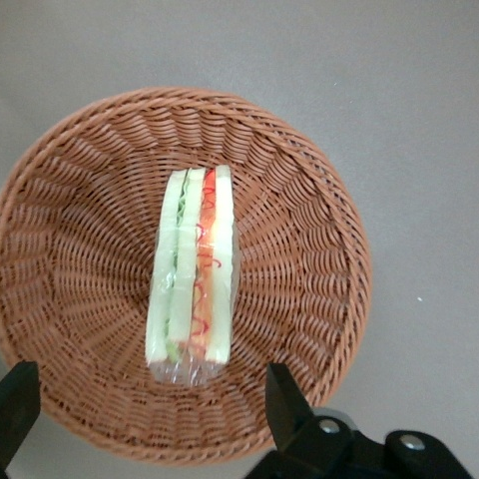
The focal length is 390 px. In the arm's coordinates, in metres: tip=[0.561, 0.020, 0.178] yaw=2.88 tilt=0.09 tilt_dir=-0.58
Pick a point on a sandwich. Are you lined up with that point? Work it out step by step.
Sandwich: pixel (194, 275)
Where the gripper would land: (170, 323)
Gap right in the image ≈ 0.013 m
Gap up in the image ≈ 0.022 m
Image right, in the arm's axes = (cos(yaw), sin(yaw)) = (cos(2.88), sin(2.88)) = (-0.966, 0.259)
Image up, in the arm's axes = (-sin(yaw), cos(yaw)) = (-0.259, -0.966)
Move = gap right × image right + gap up × image up = 0.013 × (-0.966, 0.259) + 0.022 × (-0.259, -0.966) = (-0.018, -0.018) m
Goal = tip + move = (0.561, 0.020) + (-0.018, -0.018) = (0.543, 0.002) m
Distance to move = √((-0.018)² + (-0.018)²) = 0.025 m
Lined up (within 0.02 m)? 0.025 ≥ 0.02, so no
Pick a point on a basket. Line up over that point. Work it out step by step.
Basket: pixel (63, 240)
Where the gripper would land: (170, 323)
Gap right in the image ≈ -0.105 m
Gap up in the image ≈ 0.032 m
Image right, in the arm's axes = (cos(yaw), sin(yaw)) = (cos(2.88), sin(2.88)) = (-0.966, 0.259)
Image up, in the arm's axes = (-sin(yaw), cos(yaw)) = (-0.259, -0.966)
Move = gap right × image right + gap up × image up = -0.105 × (-0.966, 0.259) + 0.032 × (-0.259, -0.966) = (0.093, -0.058) m
Goal = tip + move = (0.561, 0.020) + (0.093, -0.058) = (0.654, -0.038) m
Distance to move = √(0.093² + (-0.058)²) = 0.110 m
Lined up already (within 0.02 m)? 0.110 ≥ 0.02, so no
